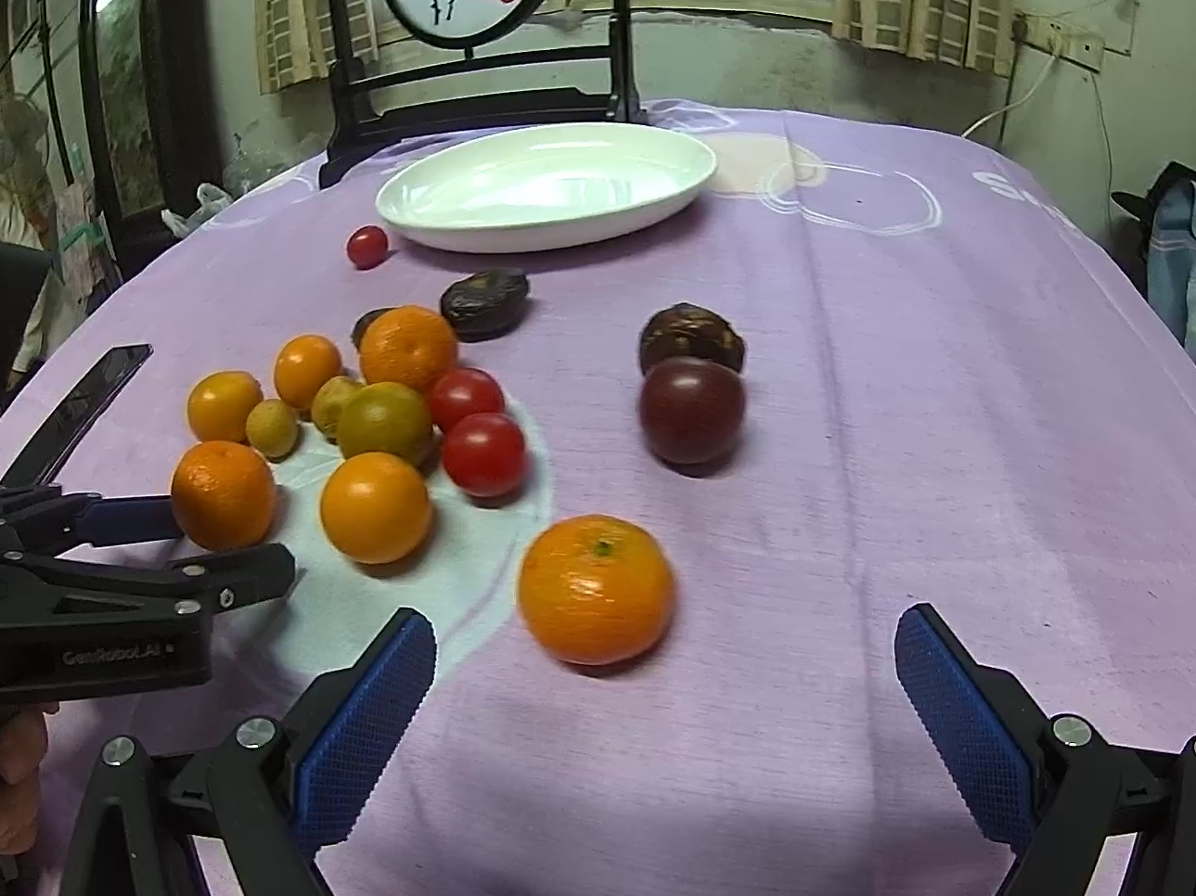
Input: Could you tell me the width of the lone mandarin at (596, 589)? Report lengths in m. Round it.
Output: about 0.04 m
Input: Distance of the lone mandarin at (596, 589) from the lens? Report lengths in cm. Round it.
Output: about 14 cm
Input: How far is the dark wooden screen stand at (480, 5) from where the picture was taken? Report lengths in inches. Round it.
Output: about 17 in
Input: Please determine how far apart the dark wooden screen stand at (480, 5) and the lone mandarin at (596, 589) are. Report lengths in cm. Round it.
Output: about 59 cm
